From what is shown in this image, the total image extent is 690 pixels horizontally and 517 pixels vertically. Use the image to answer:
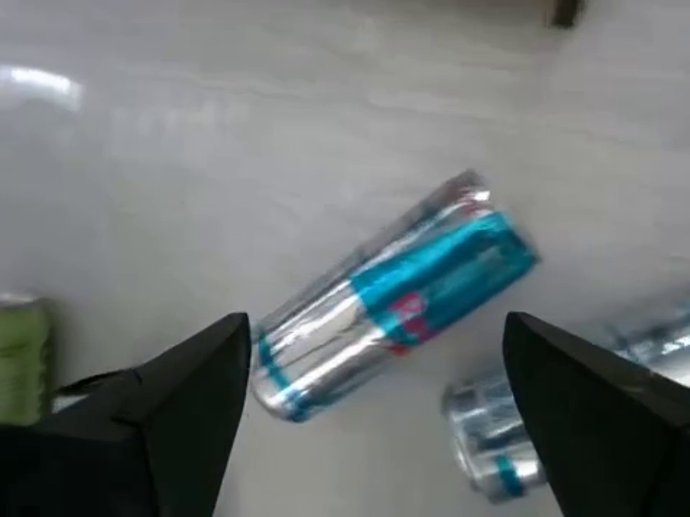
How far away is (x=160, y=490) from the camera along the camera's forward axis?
0.06 meters

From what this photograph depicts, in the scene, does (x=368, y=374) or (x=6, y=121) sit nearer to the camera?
(x=368, y=374)

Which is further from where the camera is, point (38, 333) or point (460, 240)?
point (38, 333)

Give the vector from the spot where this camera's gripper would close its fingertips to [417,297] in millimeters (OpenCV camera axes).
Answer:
(21, -2, 81)

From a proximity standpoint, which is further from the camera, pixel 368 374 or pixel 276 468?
pixel 276 468

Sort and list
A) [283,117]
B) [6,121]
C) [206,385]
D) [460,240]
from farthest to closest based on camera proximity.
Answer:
[6,121] > [283,117] > [460,240] > [206,385]

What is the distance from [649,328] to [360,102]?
0.17 metres

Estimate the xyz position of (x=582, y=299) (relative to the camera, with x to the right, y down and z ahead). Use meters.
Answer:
(0.112, 0.019, 0.220)

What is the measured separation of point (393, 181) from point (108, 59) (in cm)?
19.9

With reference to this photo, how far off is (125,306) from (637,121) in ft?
0.98

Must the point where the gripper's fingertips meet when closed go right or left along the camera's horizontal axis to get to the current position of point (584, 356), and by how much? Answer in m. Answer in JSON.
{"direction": "right", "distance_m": 0.035}

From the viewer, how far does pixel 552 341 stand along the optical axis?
9.4cm

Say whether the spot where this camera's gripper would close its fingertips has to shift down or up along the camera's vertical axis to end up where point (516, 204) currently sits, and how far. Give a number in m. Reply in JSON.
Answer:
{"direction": "up", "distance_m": 0.044}

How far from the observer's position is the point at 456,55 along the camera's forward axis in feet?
0.76

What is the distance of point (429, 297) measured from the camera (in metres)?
0.19

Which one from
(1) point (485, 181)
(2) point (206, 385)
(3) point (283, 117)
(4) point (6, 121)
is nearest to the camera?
(2) point (206, 385)

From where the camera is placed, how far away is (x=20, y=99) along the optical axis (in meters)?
0.31

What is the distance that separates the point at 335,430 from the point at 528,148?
17.8 centimetres

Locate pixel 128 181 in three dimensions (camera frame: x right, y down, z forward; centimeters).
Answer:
(-13.5, -4.8, 28.7)

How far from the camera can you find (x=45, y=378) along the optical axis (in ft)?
0.91

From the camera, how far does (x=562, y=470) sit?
0.09 meters

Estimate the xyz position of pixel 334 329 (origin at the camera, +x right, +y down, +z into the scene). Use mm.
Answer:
(-5, 31, 201)

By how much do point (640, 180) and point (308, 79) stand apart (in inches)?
6.75

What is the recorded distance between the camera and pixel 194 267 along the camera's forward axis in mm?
276

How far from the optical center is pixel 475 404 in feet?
0.65

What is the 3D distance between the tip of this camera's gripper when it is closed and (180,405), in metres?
0.05

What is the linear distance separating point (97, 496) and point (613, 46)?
0.25 m
